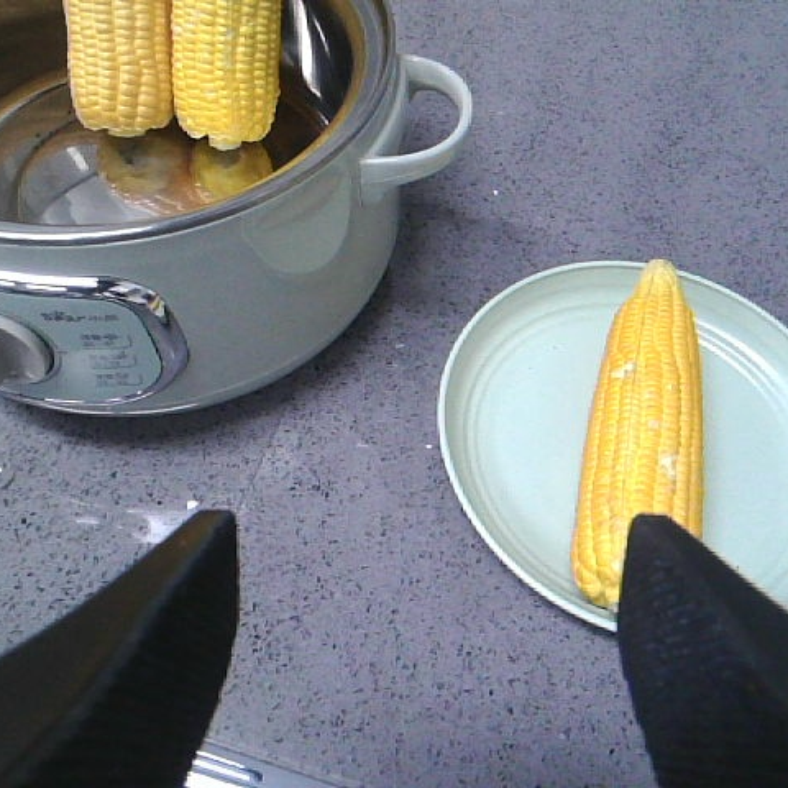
The forward offset of the corn at 642,458 from the gripper's fingertips along the approach axis is 20 cm.
From the viewpoint of this photo, the light green plate is 37 cm away.
For the fingers to line up with the corn at 642,458, the hand should shift 9 cm to the right.
